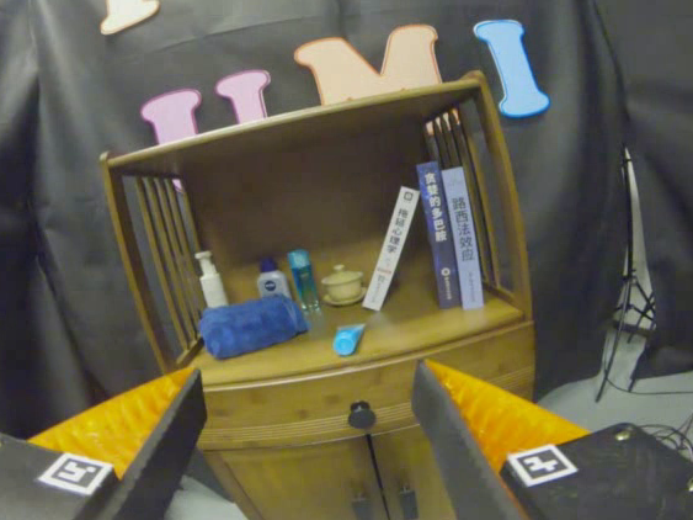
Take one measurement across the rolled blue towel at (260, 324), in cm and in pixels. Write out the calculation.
True span ~ 17.3 cm
Edge pixels: (200, 337), (302, 316)
Span in the image = sqrt((302 - 200)**2 + (337 - 316)**2) = 104 px
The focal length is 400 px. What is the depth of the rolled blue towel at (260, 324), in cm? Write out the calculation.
Distance from the camera = focal length * true span / span in the image = 400 * 17.3 / 104 = 66.5 cm
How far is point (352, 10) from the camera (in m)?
0.845
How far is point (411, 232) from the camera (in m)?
0.847
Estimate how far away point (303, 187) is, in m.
0.850
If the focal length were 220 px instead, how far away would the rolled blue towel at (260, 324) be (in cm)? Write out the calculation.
Distance from the camera = focal length * true span / span in the image = 220 * 17.3 / 104 = 36.6 cm
